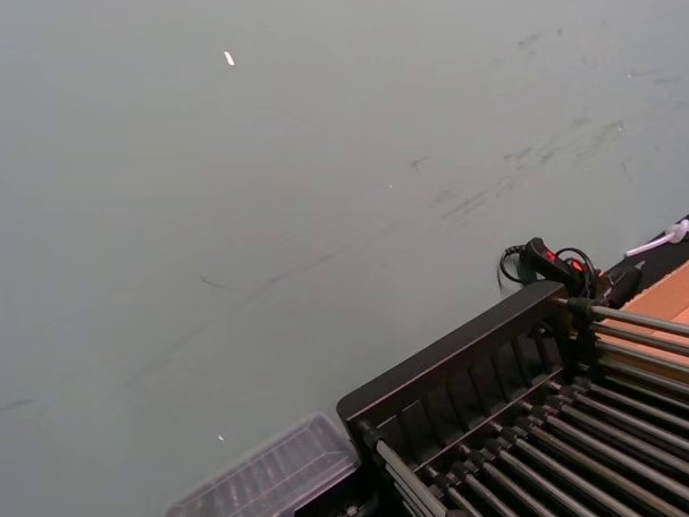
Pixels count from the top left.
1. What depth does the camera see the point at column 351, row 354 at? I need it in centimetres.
46 centimetres.
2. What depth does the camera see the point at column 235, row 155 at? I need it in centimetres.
38 centimetres.
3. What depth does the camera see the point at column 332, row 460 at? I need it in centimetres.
39 centimetres.
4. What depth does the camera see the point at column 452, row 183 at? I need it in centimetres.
46 centimetres.
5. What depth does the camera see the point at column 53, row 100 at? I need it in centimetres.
33 centimetres.
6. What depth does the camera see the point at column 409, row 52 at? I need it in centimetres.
41 centimetres.
